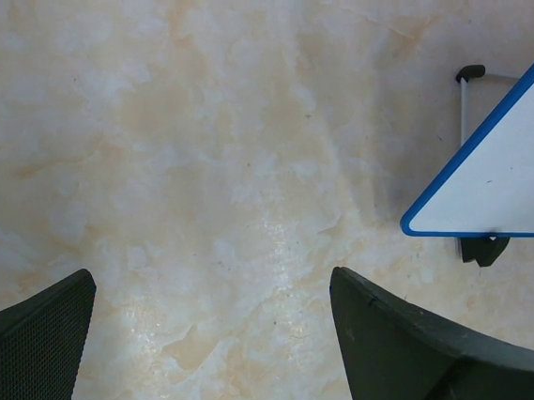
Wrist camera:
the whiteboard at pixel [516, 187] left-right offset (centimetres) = right by 22
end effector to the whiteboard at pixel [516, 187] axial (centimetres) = 13
